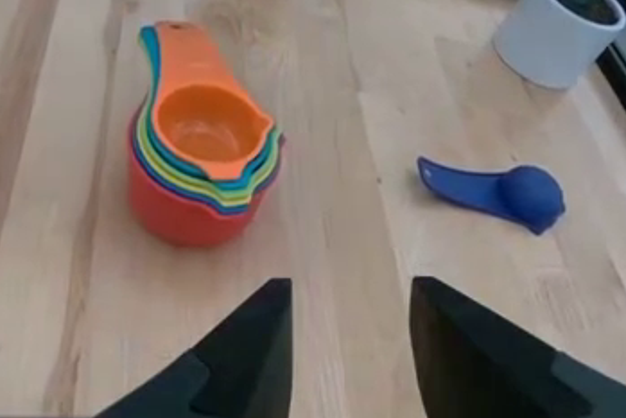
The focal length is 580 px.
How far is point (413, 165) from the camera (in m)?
0.43
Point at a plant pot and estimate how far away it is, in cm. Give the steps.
Position in the image: (551, 43)
Edge pixels: (517, 3), (596, 56)
Size in the image = sqrt((596 - 517)^2 + (56 - 3)^2) = 95 px
Real size: about 8.6 cm
Distance from the camera = focal length * real size / size in the image = 580 * 8.6 / 95 = 52.5 cm
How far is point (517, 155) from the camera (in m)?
0.48
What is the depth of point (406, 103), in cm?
47.9
